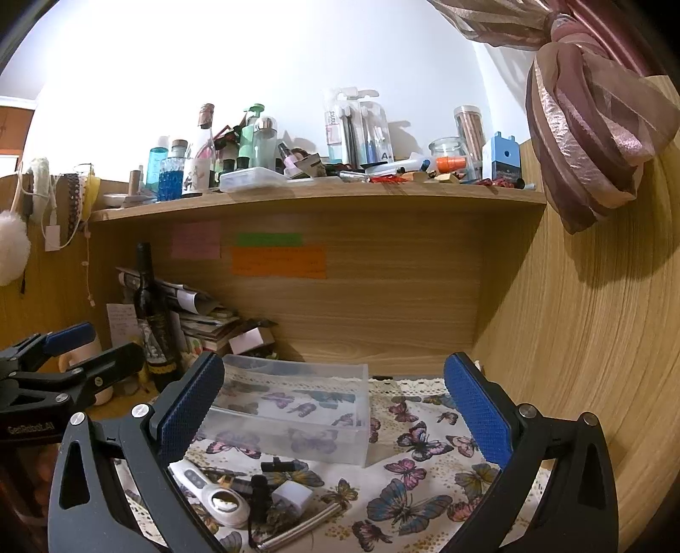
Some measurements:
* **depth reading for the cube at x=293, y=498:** 197 mm
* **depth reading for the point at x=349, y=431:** 270 mm
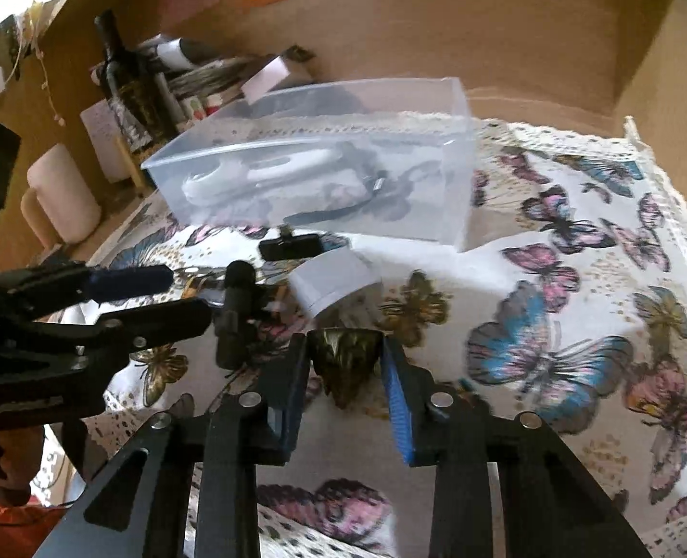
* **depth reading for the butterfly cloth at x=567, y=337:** 122 mm
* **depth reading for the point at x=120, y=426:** 124 mm
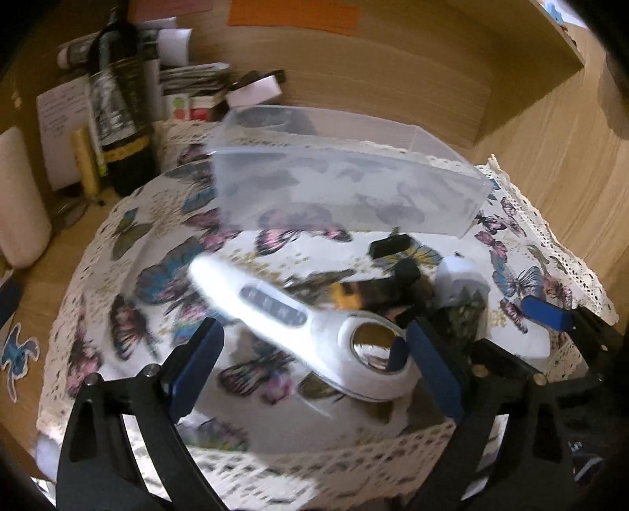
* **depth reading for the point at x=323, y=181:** 169 mm
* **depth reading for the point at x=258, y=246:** 183 mm
